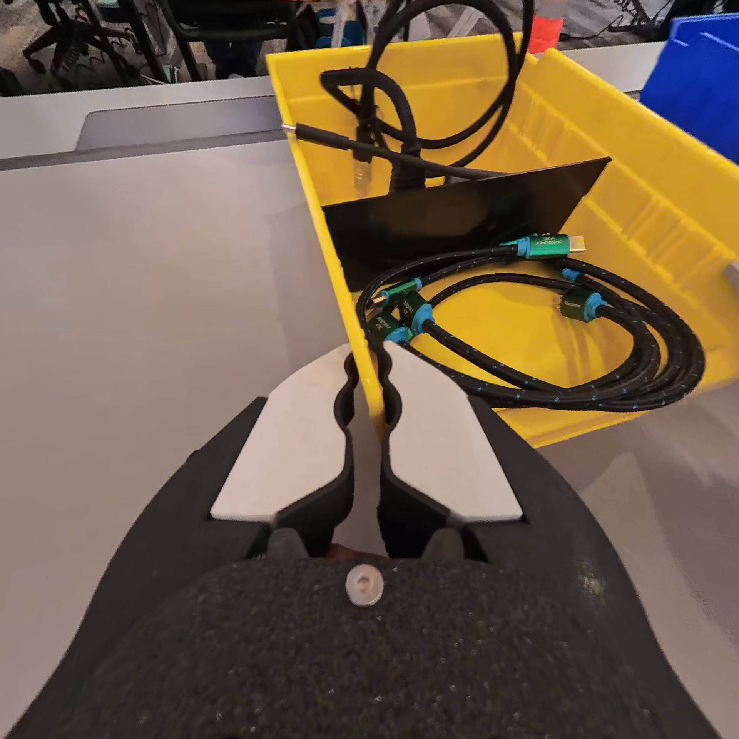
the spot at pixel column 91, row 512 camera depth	17 centimeters
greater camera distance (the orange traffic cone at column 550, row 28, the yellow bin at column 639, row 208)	the orange traffic cone
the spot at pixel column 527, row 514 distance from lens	6 centimeters
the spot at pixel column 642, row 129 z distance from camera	19 centimeters
